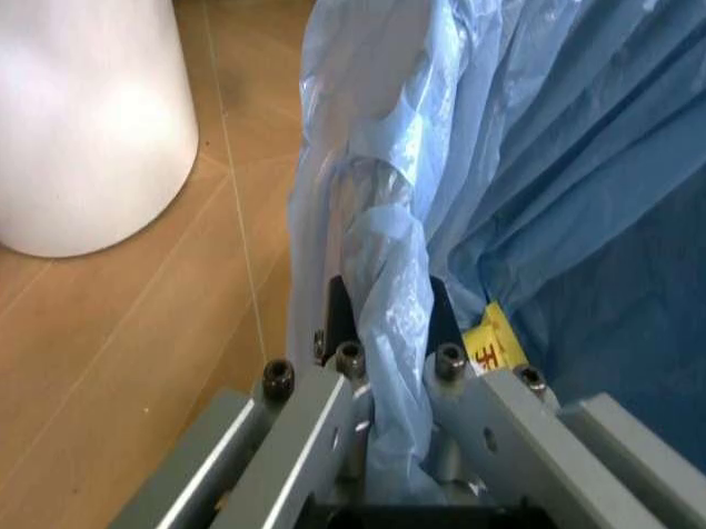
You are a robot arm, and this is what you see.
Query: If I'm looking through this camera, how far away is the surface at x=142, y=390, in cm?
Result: 47.0
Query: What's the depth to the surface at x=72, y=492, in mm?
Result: 414
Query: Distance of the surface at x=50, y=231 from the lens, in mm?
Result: 494
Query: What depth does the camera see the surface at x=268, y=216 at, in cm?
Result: 60.6
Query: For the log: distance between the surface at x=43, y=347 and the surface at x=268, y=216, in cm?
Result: 33.4
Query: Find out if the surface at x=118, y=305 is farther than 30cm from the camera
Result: Yes
